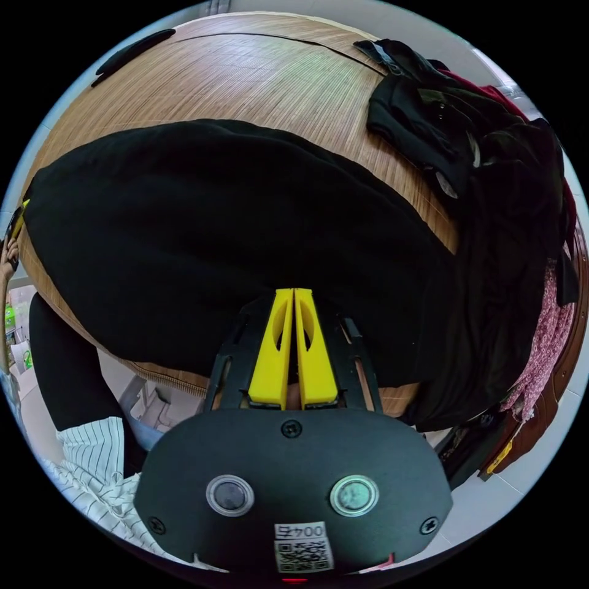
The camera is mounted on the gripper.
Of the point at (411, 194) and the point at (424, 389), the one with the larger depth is the point at (424, 389).
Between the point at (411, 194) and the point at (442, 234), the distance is 5 inches.
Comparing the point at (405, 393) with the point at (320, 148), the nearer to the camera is the point at (320, 148).
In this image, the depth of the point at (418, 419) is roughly 11 inches.
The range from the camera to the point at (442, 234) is 11 inches.
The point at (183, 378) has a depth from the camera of 7 inches.
